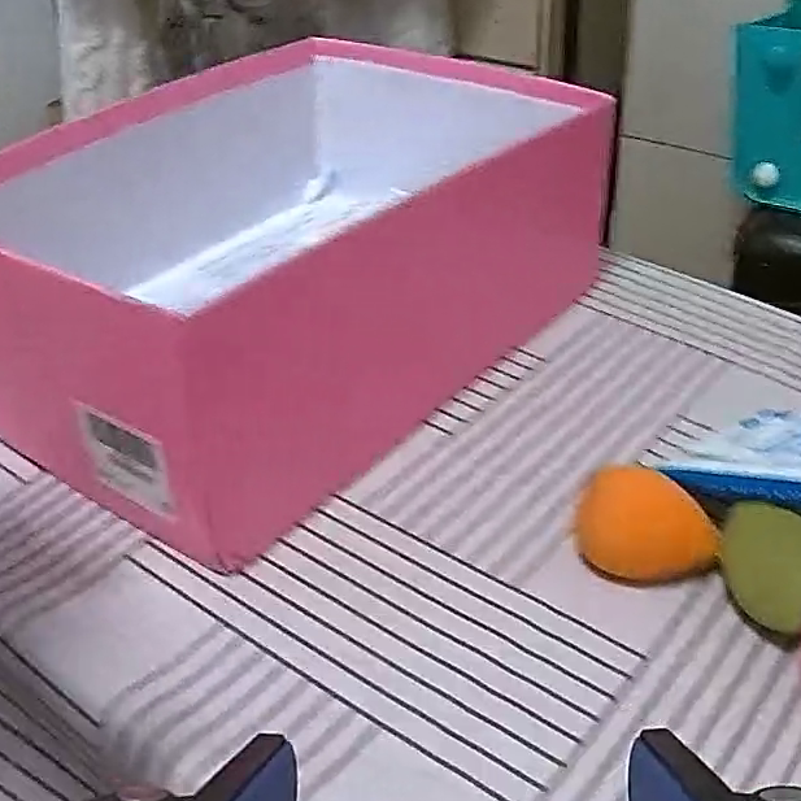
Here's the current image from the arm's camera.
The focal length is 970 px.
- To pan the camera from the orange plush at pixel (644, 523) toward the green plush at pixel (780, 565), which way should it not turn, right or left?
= left
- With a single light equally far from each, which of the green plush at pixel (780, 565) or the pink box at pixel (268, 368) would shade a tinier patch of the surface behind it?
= the green plush
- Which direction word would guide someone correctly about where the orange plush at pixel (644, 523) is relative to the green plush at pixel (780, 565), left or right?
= left
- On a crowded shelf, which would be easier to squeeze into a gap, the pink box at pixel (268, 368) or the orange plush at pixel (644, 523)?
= the orange plush
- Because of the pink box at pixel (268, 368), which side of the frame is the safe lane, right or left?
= right
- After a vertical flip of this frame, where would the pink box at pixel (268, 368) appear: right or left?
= left
